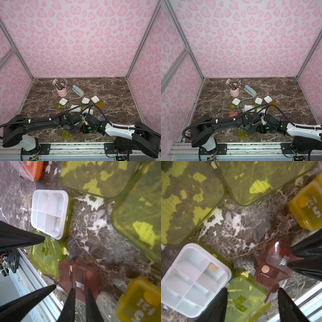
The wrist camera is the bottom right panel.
the brown pillbox at (266, 272) ahead of fingertips along the gripper's axis (centimeters): 1.9
left-right and up-down from the gripper's centerline to the lime lid at (246, 301) (centimeters; positive means right and up): [-0.9, -5.7]
jaw alignment to the brown pillbox at (266, 272) (centimeters; count right and up as positive): [+1.6, +0.8]
depth of the lime lid at (246, 301) (centimeters): 14.3
